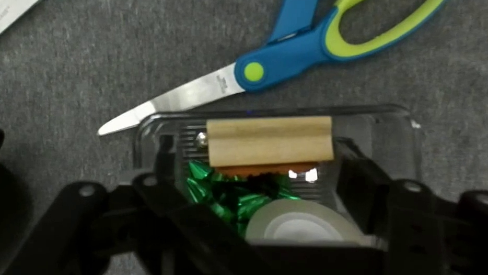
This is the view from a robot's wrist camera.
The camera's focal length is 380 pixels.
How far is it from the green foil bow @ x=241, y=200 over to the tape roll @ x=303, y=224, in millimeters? About 33 mm apart.
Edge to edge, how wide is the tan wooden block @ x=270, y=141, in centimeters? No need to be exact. I'd estimate 2 cm.
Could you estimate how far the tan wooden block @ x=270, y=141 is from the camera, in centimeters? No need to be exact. Estimated at 16 cm.
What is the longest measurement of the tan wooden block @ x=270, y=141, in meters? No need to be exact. It's 0.05 m long.
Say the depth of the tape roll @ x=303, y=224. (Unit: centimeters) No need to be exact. Depth: 17 cm.
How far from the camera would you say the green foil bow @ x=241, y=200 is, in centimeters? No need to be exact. 19 cm from the camera.
